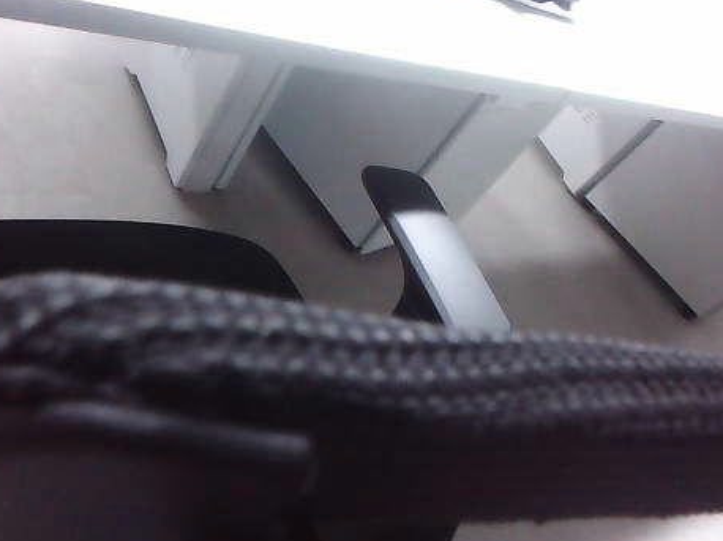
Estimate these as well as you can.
Query: Find the distance between the armrest at (434, 251) and the camera. Use a full sentence.
Result: The photo places the armrest at (434, 251) at a depth of 2.4 ft.
Query: Depth estimate for the spot at pixel (201, 194), please. Use a full sentence.
Result: Along the camera's viewing axis, the spot at pixel (201, 194) is 5.0 ft out.
Query: How much farther from the camera is the spot at pixel (693, 257) than the spot at pixel (169, 59)? Use a full sentence.
Result: The spot at pixel (693, 257) is farther from the camera than the spot at pixel (169, 59) by 3.2 ft.
